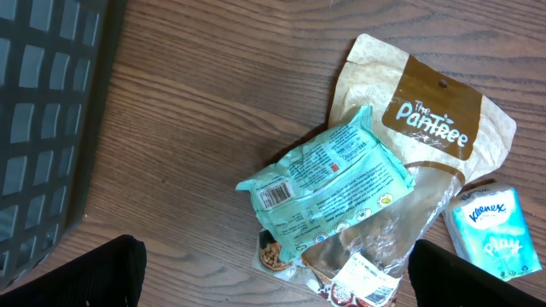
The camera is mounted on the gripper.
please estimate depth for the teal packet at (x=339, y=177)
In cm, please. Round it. ~21 centimeters.
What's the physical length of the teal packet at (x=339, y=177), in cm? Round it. ~11 centimeters.
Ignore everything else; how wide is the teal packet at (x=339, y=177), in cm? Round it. ~7 centimeters.
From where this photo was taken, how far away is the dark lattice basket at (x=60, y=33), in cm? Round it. ~18 centimeters.
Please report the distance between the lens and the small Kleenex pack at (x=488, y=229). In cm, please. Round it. ~22 centimeters.
